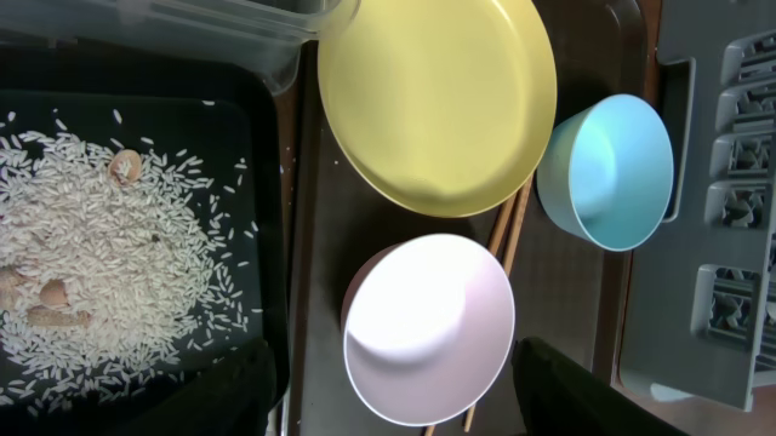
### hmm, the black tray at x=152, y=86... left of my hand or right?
left

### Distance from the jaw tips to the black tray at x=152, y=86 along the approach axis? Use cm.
14.2

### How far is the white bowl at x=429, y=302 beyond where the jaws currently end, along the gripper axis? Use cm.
15.9

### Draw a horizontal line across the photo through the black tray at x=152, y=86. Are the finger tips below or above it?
below

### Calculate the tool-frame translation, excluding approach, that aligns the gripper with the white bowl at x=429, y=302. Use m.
right 0.028 and down 0.107

